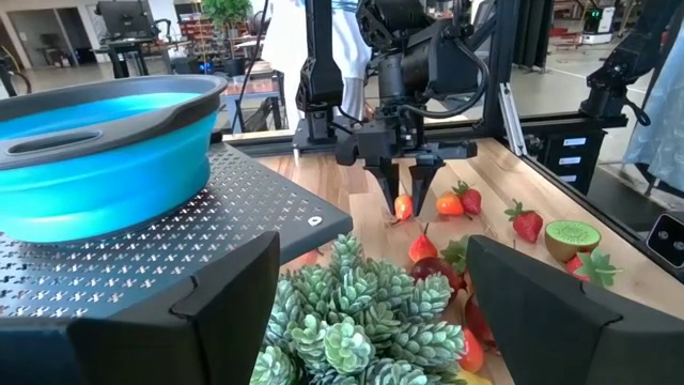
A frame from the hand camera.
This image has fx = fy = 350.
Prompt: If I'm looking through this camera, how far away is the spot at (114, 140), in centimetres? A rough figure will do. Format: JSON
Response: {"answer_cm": 17}

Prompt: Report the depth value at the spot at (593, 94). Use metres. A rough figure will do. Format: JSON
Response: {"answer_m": 0.75}

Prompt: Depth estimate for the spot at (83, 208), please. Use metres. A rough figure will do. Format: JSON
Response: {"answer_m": 0.21}

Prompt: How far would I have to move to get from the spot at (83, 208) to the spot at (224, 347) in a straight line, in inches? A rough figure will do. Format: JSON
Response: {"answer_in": 8}

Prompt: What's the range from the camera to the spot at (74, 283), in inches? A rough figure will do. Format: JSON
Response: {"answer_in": 8}

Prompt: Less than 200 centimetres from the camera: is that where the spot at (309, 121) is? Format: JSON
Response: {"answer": true}

